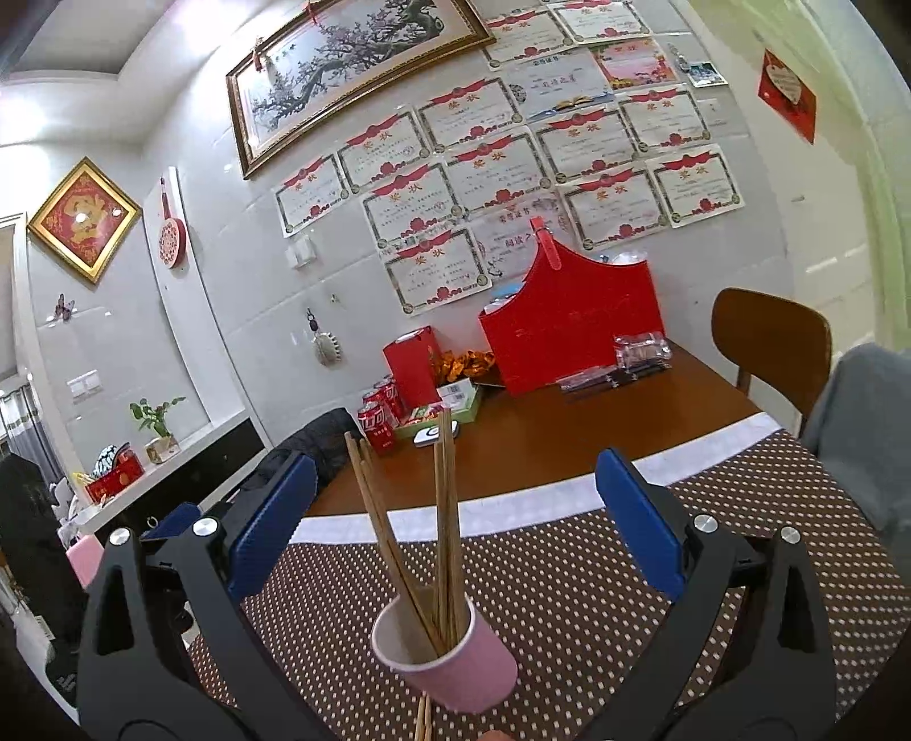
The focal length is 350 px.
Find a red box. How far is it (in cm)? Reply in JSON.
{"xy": [413, 356], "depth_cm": 91.0}
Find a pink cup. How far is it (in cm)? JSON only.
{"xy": [393, 639], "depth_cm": 19.4}
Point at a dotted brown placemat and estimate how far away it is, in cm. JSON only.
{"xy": [561, 590], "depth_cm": 27.5}
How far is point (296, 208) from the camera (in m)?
1.004
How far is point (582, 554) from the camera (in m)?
0.309
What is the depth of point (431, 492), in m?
0.545
